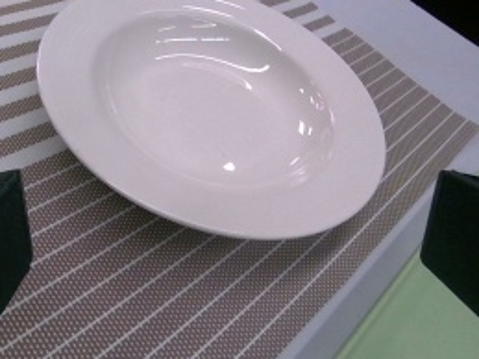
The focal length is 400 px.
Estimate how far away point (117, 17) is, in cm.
25.7
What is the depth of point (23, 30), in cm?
27.3
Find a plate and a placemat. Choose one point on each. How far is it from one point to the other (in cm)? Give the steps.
Plate: at (211, 110), depth ~ 26.4 cm
Placemat: at (159, 309), depth ~ 18.4 cm
Offset in the image plane ~ 10.9 cm
Depth offset = 26.4 - 18.4 = 8.0 cm
Distance = sqrt(offset in the image plane**2 + depth offset**2) = sqrt(10.9**2 + 8.0**2) = 13.5 cm
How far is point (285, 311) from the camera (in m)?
0.199
